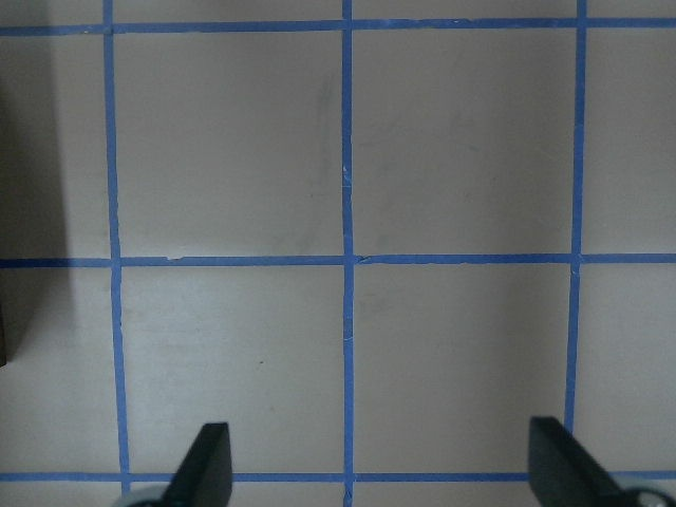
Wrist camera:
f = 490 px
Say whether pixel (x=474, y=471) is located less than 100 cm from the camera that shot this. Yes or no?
yes
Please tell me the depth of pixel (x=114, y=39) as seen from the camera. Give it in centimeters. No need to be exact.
50
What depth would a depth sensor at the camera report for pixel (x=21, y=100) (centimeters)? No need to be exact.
51
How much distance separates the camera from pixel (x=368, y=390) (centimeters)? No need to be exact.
53
